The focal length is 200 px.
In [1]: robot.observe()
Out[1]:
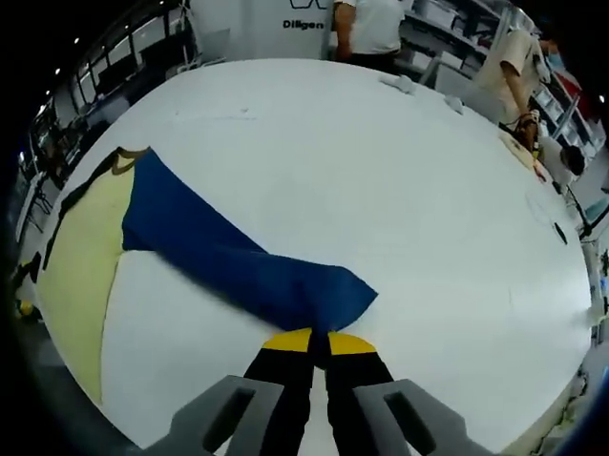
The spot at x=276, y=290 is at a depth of 5.6 inches.
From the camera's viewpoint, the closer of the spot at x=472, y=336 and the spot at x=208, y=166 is the spot at x=472, y=336.
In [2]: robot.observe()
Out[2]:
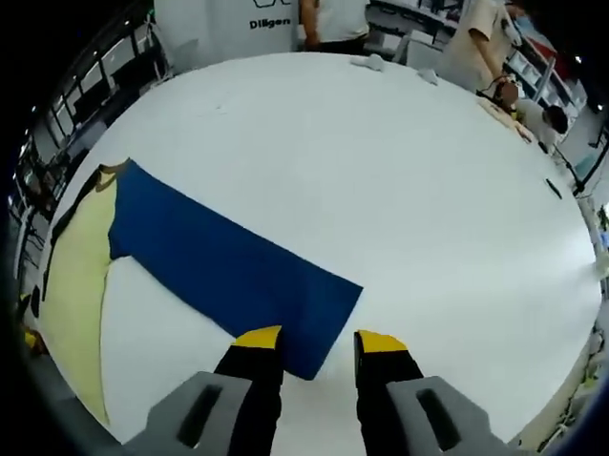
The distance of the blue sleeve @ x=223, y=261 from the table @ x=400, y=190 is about 7.7 inches.
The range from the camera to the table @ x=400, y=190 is 8.2 inches.
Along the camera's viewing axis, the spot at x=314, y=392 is 4.5 inches out.
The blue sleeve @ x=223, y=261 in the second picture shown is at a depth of 6.3 inches.
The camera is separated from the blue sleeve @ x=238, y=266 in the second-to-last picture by 6.2 inches.
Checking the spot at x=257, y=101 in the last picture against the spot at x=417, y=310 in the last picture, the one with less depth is the spot at x=417, y=310 in the last picture.
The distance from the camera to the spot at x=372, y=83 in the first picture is 19.8 inches.
